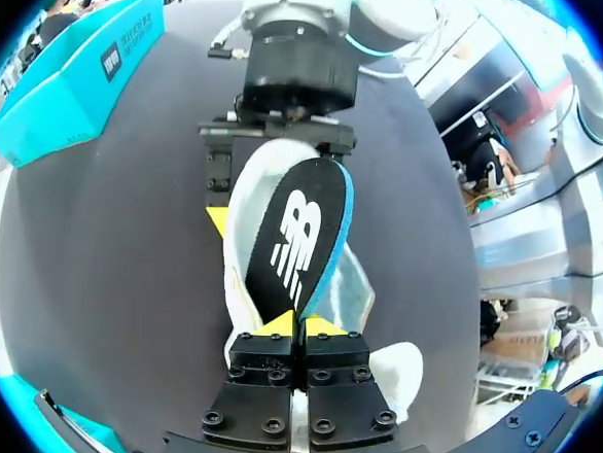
distance from camera to pixel (x=455, y=271)? -> 30.1 centimeters.
distance from camera to pixel (x=157, y=313)? -> 17.6 centimeters.
distance from camera to pixel (x=377, y=246)? -> 26.6 centimeters.
